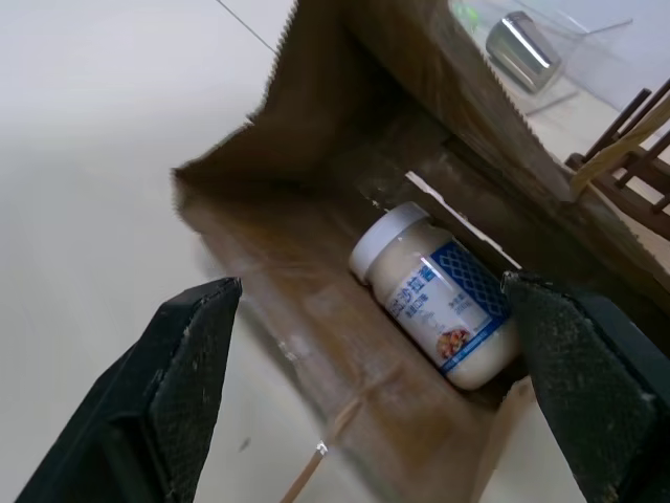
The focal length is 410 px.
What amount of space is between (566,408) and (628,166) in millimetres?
446

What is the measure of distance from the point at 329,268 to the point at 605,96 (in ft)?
1.686

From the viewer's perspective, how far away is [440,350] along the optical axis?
19.2 centimetres

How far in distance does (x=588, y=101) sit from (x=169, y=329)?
609 millimetres

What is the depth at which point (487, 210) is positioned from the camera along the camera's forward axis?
0.204 metres

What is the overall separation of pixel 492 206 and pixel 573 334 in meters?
0.138

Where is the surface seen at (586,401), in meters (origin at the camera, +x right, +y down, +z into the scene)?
(0.044, 0.026, 0.070)

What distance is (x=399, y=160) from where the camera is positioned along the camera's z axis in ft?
0.760

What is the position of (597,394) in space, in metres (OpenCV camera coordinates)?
(0.044, 0.023, 0.067)

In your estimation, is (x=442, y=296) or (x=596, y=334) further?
(x=442, y=296)

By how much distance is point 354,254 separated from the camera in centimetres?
21.7

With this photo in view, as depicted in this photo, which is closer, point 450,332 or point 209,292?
point 209,292

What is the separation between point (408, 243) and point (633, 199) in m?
0.290

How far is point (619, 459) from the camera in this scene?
0.063 metres

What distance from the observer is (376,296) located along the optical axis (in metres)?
0.216

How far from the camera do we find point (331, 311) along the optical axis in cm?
20.1

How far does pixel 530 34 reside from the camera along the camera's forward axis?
1.560 ft

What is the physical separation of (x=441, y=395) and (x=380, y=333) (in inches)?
1.56

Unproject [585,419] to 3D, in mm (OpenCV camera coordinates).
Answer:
(44, 29, 71)

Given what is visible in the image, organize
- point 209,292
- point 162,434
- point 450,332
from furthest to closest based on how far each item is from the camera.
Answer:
1. point 450,332
2. point 209,292
3. point 162,434

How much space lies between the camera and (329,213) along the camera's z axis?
0.816 feet

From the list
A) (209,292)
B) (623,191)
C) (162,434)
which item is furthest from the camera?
(623,191)

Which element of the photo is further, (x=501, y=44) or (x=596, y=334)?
(x=501, y=44)
